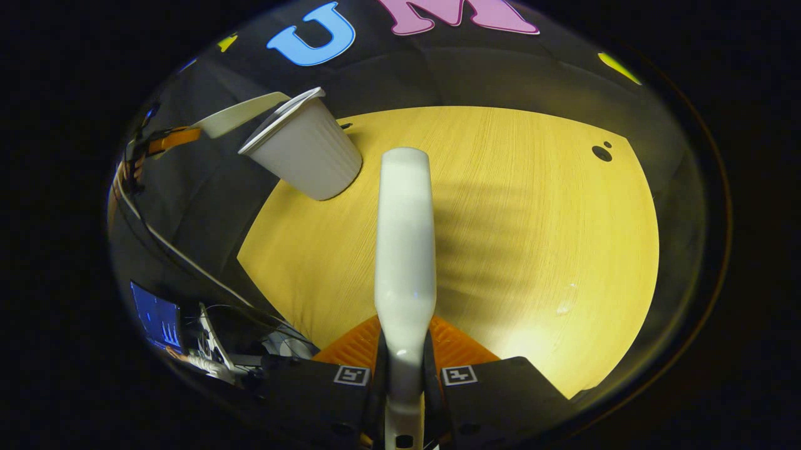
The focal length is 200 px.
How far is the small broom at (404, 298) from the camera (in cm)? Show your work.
True size ≈ 3.2 cm
Endpoints: (374, 299), (436, 297)
Apparent size = √((436 - 374)² + (299 - 297)²) = 62 px
Distance from the camera = focal length · true size / apparent size = 200 · 3.2 / 62 = 10.3 cm
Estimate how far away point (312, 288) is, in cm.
36.0
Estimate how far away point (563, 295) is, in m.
0.197
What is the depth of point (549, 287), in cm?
21.2
